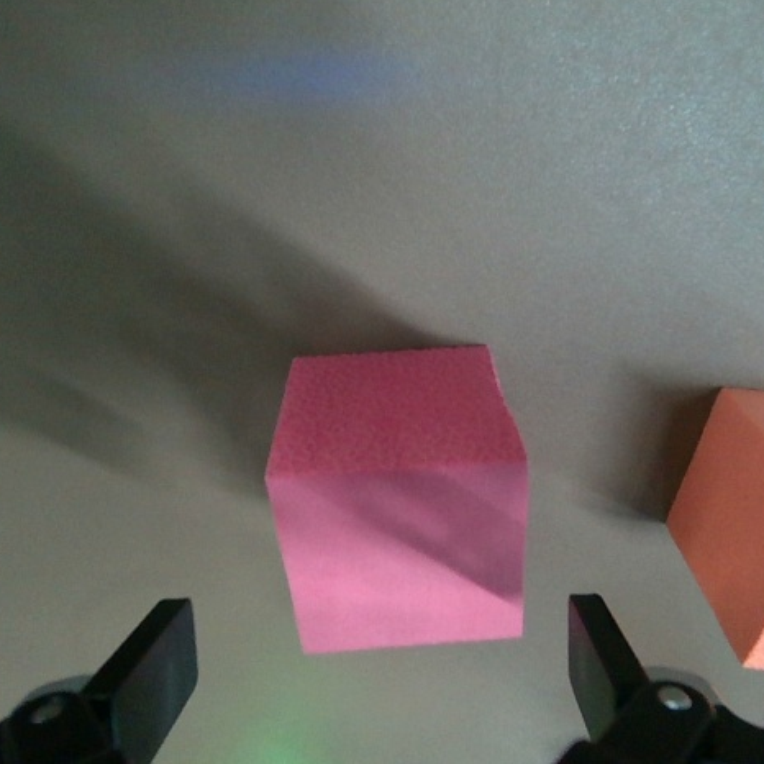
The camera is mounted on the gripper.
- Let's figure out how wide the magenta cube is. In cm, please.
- 5.5 cm.
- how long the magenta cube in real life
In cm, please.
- 7.8 cm.
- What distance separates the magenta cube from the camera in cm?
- 13.6 cm.
